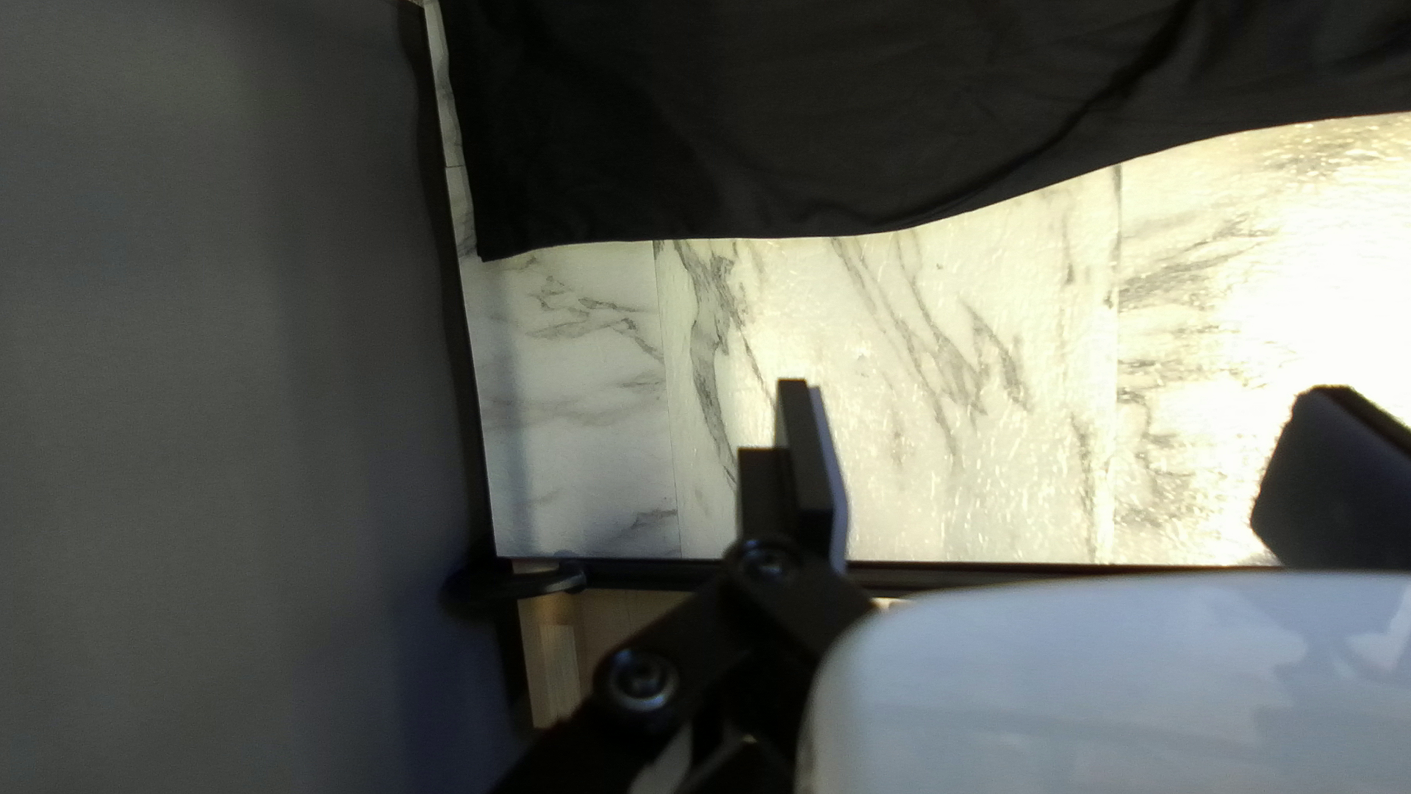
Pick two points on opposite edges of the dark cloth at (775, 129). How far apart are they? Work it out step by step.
True span ≈ 51.2 cm
Opposite edges: (462, 129), (1245, 129)
Span in the image = 1245 - 462 = 783 px
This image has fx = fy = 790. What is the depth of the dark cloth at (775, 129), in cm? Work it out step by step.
Distance = focal length × true span / span in the image = 790 × 51.2 / 783 = 51.7 cm
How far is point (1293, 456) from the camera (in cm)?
13.9
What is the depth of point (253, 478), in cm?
45.6
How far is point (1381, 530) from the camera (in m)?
0.120
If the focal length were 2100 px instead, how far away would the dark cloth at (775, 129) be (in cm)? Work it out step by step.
Distance = focal length × true span / span in the image = 2100 × 51.2 / 783 = 137.3 cm
